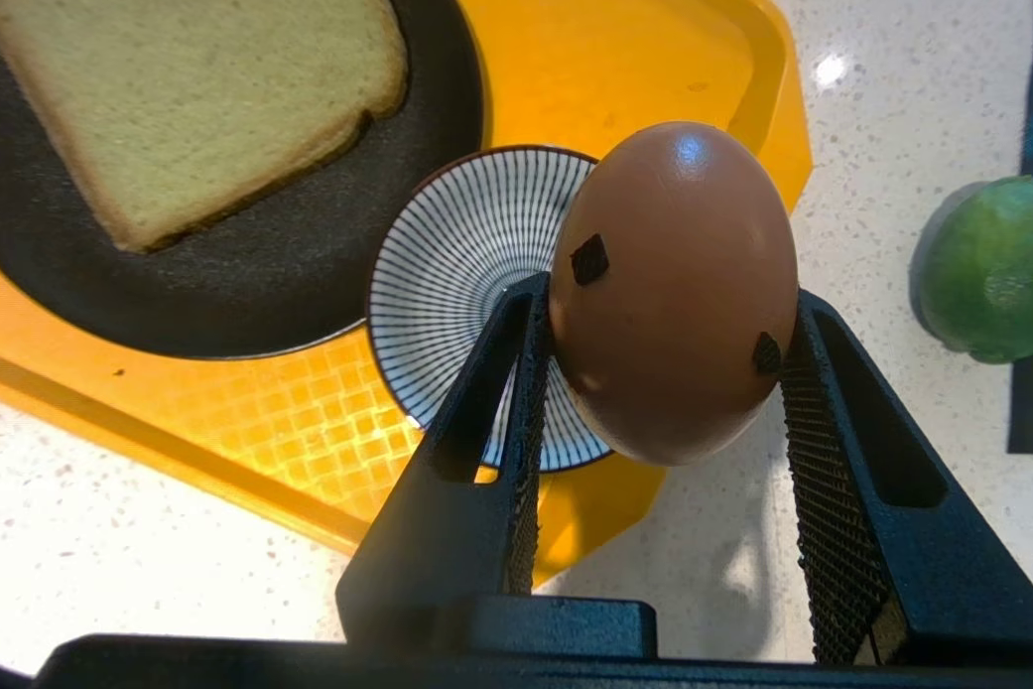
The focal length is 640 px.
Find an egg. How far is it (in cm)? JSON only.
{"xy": [675, 253], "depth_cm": 8.8}
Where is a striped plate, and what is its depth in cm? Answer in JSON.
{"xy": [471, 235], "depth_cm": 24.5}
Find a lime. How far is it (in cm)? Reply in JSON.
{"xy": [1005, 265], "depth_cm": 26.0}
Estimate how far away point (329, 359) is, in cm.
27.1
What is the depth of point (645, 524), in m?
0.291
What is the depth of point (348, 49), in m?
0.250
